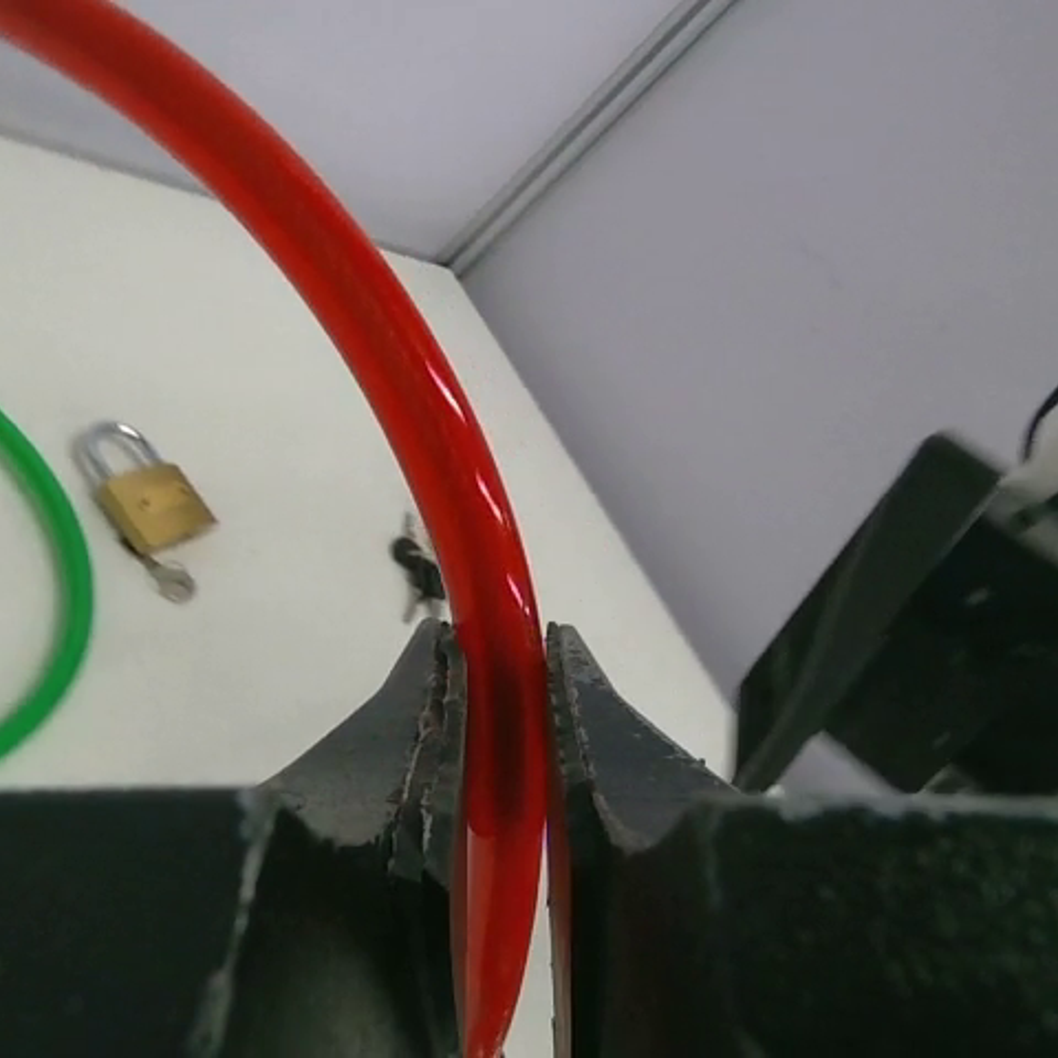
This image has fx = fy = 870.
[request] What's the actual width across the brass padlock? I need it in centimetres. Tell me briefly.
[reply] roughly 4.1 centimetres
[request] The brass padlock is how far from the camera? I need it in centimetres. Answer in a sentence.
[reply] The depth is 41.8 centimetres.
